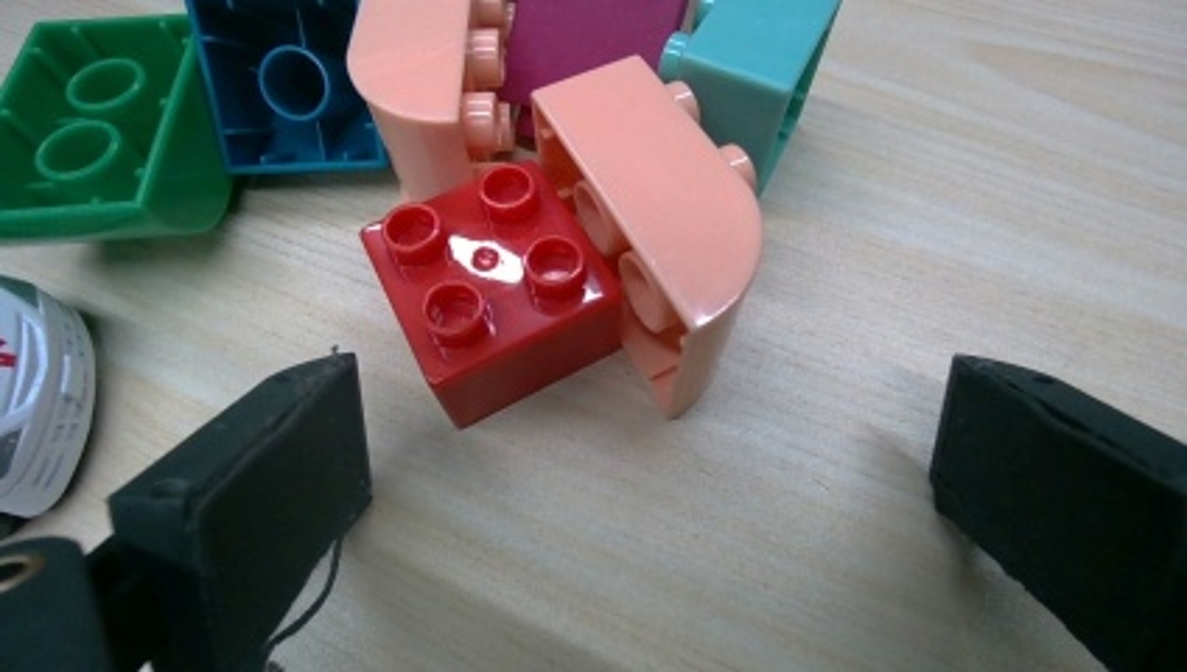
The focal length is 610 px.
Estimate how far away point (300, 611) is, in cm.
8.9
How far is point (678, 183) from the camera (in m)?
0.085
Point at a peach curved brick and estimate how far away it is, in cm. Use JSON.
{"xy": [426, 46], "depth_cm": 9.9}
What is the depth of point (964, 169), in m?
0.128
